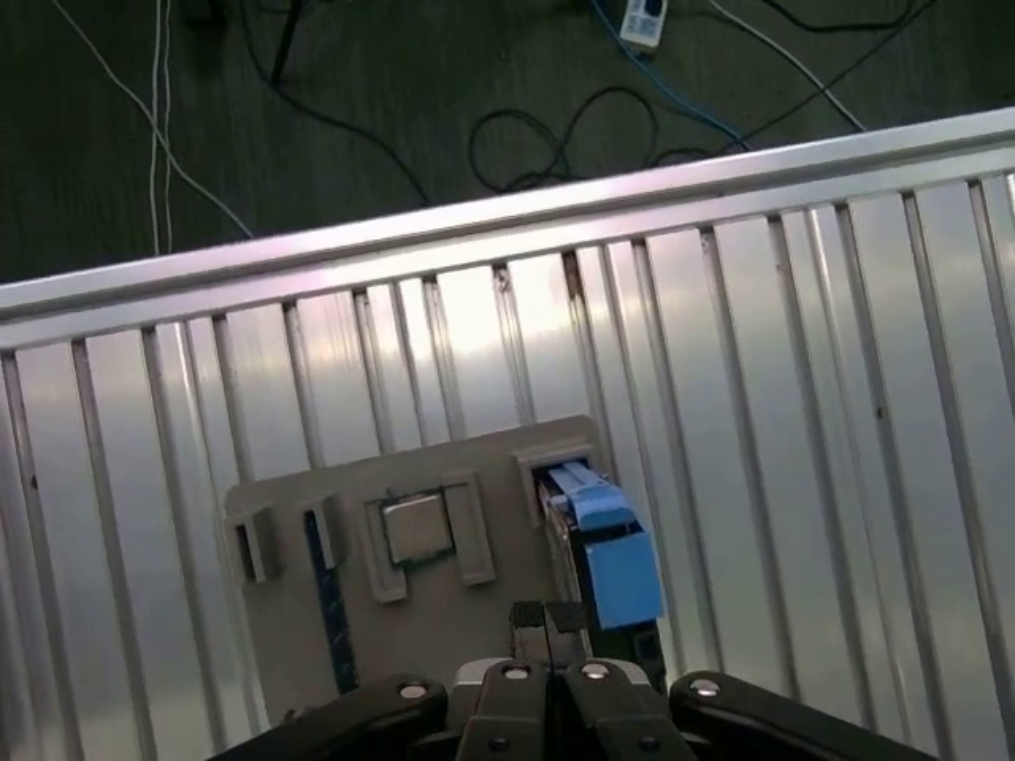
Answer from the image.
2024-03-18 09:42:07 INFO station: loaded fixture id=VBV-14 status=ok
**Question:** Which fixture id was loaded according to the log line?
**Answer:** VBV-14

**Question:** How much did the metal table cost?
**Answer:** The photo can't tell me what the table cost.

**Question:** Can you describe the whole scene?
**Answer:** A dark gripper reaches in from the bottom over a grey holder, which has slots containing a square metallic piece, a thin dark strip and a black and blue part. The holder sits on a shiny, grooved metal table. Beyond the table's edge is a dark floor with several loose cables and a white box-like object lying on it.

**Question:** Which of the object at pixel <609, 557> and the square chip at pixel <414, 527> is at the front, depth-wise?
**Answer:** The object at pixel <609, 557>

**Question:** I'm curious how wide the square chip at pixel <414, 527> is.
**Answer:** Approx. 1.3 in

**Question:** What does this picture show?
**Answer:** It shows a gripper above a grey holder with several small parts in it, resting on a grooved metal surface.

